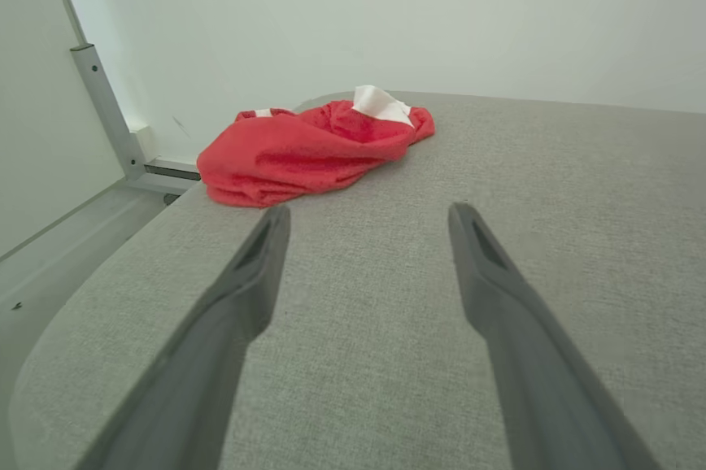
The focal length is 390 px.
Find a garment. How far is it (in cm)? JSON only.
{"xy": [282, 156], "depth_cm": 30.9}
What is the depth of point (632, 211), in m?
0.28
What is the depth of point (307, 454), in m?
0.18
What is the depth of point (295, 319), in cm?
23.7
